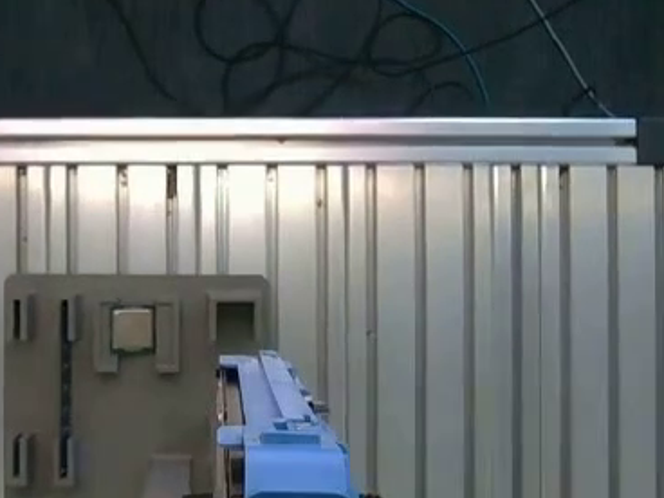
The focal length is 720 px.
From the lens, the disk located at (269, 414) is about 16.3 cm away.
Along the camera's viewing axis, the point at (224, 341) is 53.9 cm out.
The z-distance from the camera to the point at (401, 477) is 58.6 cm.
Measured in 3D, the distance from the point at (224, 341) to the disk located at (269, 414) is 38.4 cm.
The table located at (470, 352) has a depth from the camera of 59.8 cm.
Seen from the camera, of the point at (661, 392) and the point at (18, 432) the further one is the point at (661, 392).
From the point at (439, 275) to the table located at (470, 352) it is 6.8 cm.
